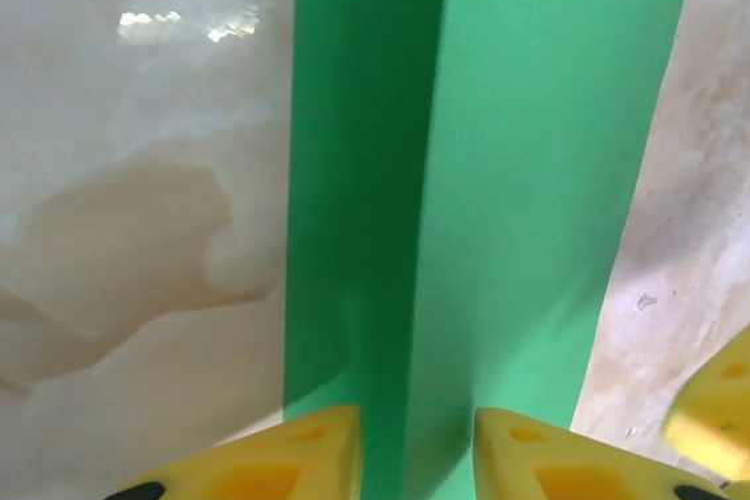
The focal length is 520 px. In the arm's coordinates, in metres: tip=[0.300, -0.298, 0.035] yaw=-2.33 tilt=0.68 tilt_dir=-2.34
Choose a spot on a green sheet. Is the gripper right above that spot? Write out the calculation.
Green sheet: at (475, 100)
Where the gripper would land: (420, 431)
Offset right in the image ≈ 0.010 m
Offset up in the image ≈ 0.058 m
Image right, in the arm's axes = (cos(yaw), sin(yaw)) = (cos(-2.33), sin(-2.33)) = (-0.688, -0.725)
Image up, in the arm's axes = (-sin(yaw), cos(yaw)) = (0.725, -0.688)
Move = offset right × image right + offset up × image up = 0.010 × (-0.688, -0.725) + 0.058 × (0.725, -0.688) = (0.035, -0.047) m
New position = tip + move = (0.300, -0.298) + (0.035, -0.047) = (0.335, -0.345) m
Length of the move = √(0.035² + (-0.047)²) = 0.059 m
Lined up (within 0.02 m)? 0.059 ≥ 0.02, so no
